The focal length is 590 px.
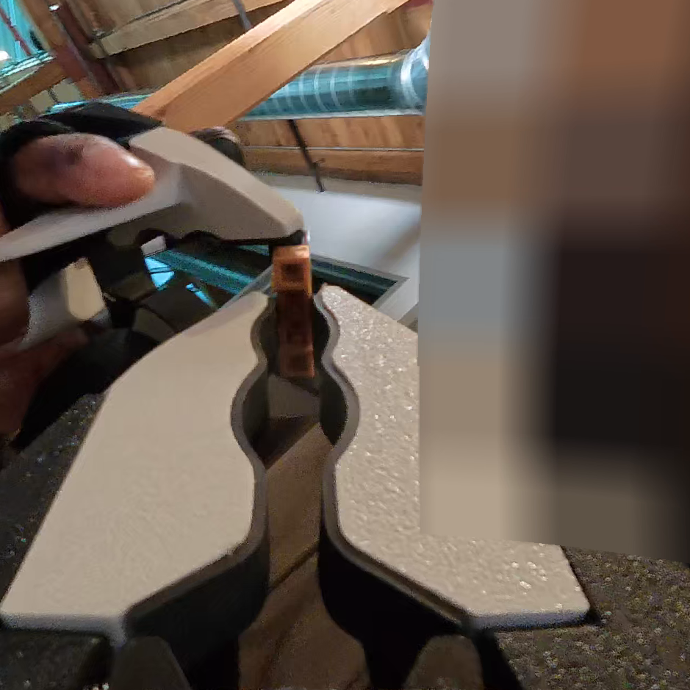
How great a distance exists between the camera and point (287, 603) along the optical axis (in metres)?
0.242

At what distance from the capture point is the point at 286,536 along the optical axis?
0.873 ft

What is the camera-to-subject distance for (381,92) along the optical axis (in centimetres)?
246.7

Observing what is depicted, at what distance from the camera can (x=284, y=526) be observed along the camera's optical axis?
270 millimetres

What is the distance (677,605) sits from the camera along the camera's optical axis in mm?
68

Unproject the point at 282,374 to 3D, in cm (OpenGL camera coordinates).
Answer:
(-1.6, -0.8, -14.2)

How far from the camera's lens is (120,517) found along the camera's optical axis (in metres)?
0.073

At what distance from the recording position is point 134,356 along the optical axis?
18.4 centimetres

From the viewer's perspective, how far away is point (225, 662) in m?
0.226

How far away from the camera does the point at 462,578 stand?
6.9 cm

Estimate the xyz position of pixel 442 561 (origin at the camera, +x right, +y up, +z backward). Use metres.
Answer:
(0.011, -0.026, -0.071)
